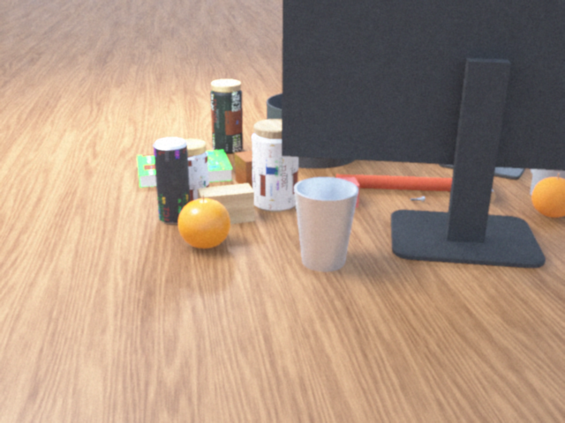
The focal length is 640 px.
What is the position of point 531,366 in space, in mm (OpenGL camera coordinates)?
(275, -171, -708)

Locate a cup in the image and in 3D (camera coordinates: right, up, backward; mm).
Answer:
[325,220], at (57, -12, -859)

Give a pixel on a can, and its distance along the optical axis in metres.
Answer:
(171, 178), 1.004 metres

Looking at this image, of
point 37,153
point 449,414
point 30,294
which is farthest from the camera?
point 37,153

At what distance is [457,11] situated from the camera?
0.866 m

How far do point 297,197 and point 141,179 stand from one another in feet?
1.401

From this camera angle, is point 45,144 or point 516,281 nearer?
point 516,281

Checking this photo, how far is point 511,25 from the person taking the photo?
2.835ft

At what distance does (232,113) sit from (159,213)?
1.227ft

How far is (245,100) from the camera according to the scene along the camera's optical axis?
1814mm

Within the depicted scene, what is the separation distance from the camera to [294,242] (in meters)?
0.985

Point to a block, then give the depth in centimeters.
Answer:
(233, 201), 103.1 centimeters

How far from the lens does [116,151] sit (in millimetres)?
1389

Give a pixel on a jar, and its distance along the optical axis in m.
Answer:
(272, 168), 1.055 m

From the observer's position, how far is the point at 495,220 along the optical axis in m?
1.042

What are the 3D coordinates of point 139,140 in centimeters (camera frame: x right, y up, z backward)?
(-32.5, 16.2, -146.1)

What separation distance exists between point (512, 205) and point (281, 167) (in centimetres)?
41.7

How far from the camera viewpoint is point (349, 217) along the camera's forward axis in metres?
0.872

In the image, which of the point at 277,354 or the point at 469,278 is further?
the point at 469,278

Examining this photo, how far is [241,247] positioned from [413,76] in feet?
1.164

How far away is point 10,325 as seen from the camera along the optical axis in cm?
77.2
